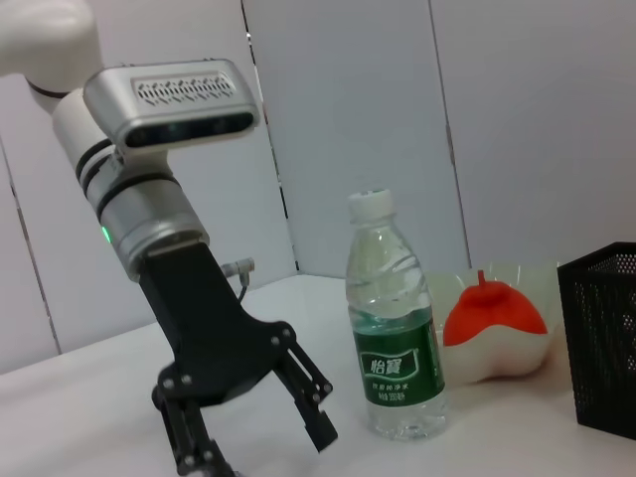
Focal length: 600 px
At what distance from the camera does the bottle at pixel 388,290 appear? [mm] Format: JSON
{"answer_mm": 413}
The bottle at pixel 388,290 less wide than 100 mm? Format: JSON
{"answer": true}
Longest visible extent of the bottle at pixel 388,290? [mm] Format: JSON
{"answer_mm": 175}
